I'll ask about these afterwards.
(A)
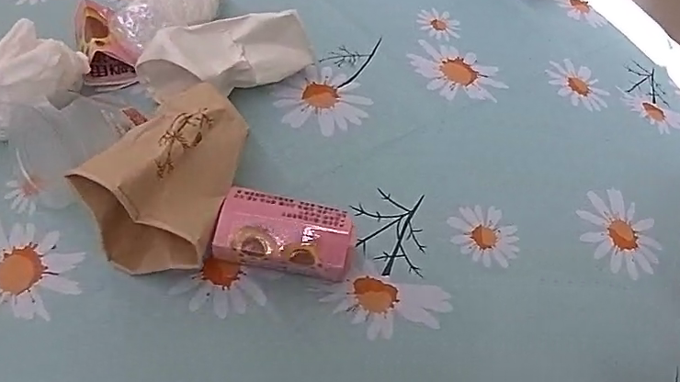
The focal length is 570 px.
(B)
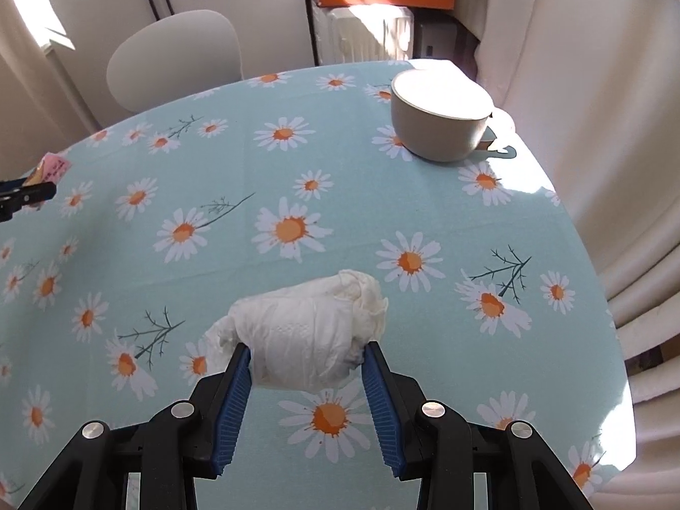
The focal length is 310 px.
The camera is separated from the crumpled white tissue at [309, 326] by 11.2 cm.
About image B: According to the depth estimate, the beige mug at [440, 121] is 22.4 cm from the camera.
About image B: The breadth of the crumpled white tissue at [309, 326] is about 4.5 cm.
